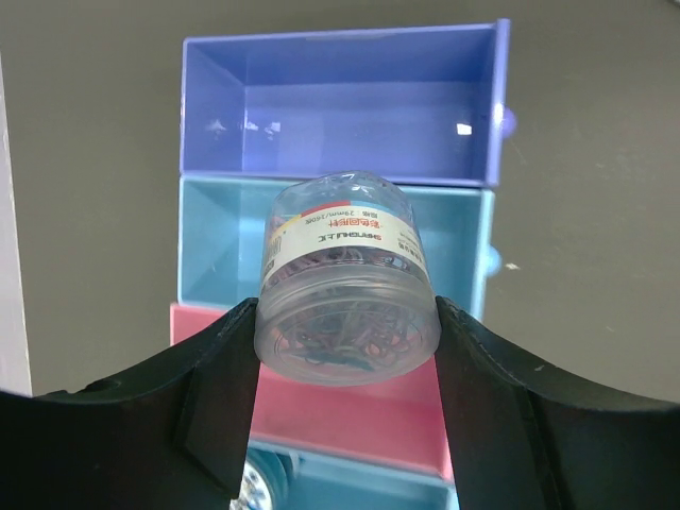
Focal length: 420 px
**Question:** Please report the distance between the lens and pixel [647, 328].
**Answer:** Pixel [647, 328] appears at a camera distance of 25.1 cm.

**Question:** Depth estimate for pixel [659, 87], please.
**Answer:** The camera sees pixel [659, 87] at a depth of 23.6 cm.

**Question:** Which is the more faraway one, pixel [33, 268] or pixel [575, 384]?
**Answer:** Depth comparison of pixel [33, 268] and pixel [575, 384]: the farther is pixel [33, 268].

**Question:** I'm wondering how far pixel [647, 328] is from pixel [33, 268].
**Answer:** In the real scene, pixel [33, 268] and pixel [647, 328] are separated by 46.5 cm, point to point.

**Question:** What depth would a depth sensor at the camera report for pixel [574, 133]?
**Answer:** Pixel [574, 133] has a depth from the camera of 24.8 cm.

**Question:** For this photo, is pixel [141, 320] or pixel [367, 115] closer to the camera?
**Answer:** Of pixel [141, 320] and pixel [367, 115], the camera is closer to pixel [367, 115].

